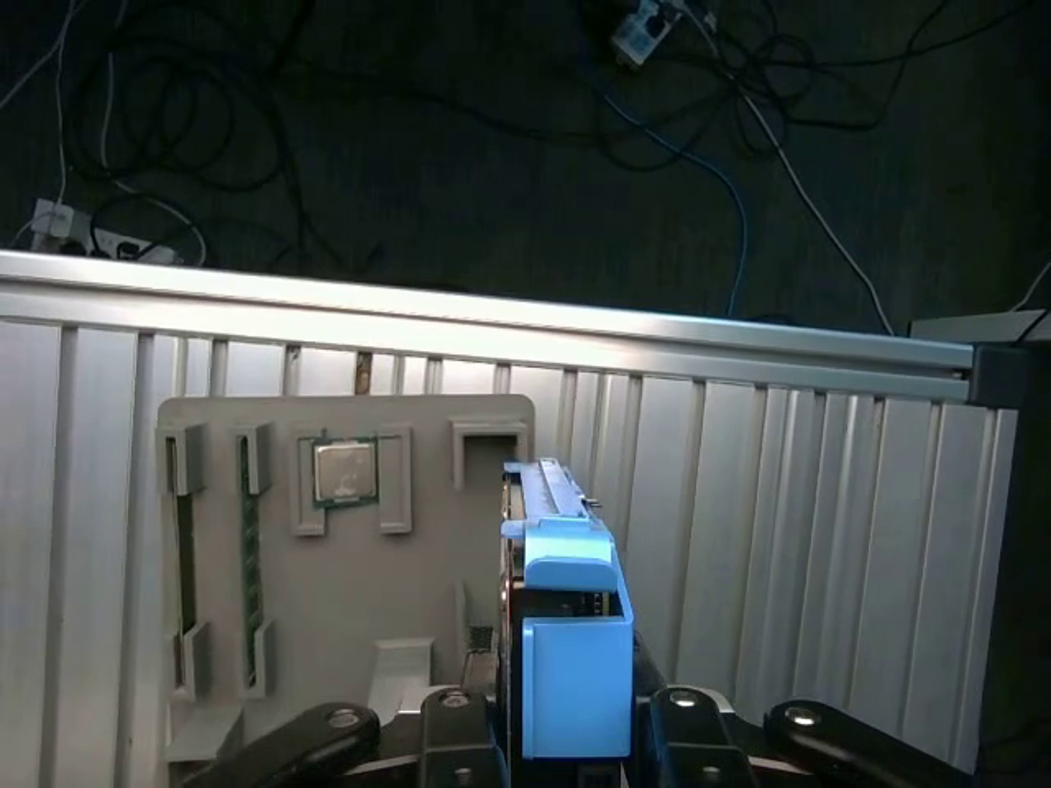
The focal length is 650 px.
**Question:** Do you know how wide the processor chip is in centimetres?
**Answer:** 3.2 cm

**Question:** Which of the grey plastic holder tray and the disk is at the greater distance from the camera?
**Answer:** The grey plastic holder tray

